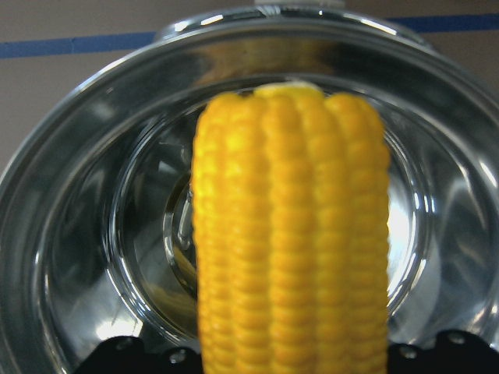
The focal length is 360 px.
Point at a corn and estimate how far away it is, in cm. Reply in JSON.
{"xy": [290, 163], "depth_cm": 8.8}
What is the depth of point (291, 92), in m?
0.098
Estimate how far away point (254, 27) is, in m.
0.123
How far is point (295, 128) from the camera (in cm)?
8.9
